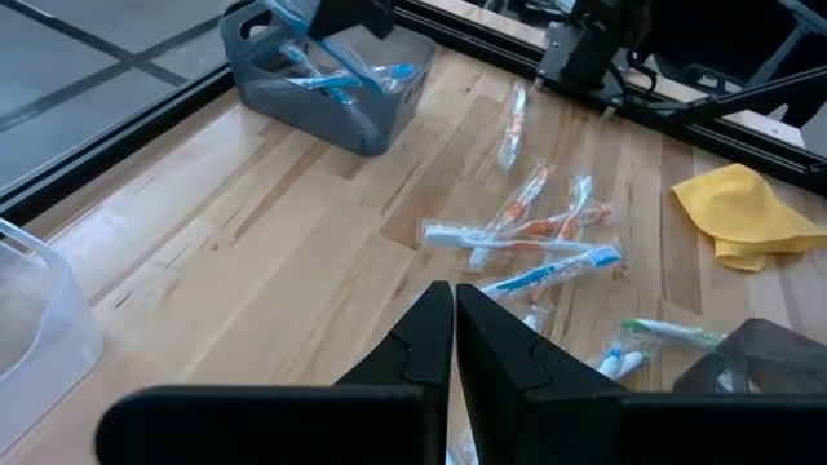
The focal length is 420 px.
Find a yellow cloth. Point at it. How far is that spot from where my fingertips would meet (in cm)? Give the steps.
Where the fingertips would meet: at (454, 309), depth ≈ 11.0 cm
Yellow cloth: at (742, 212), depth ≈ 45.6 cm
Forward = object depth − fingertip depth = 45.6 − 11.0 = 34.6 cm
Right of the fingertips ≈ 35.0 cm
Down from the fingertips ≈ -4.5 cm
Total distance = √(forward² + right² + down²) = √(34.6² + 35.0² + (-4.5)²) = 49.4 cm
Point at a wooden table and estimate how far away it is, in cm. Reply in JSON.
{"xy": [259, 258], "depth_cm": 33.8}
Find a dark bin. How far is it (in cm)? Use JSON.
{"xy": [763, 355], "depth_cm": 26.9}
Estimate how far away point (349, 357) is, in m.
0.302
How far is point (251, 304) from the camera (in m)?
0.313
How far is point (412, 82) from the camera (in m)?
0.417
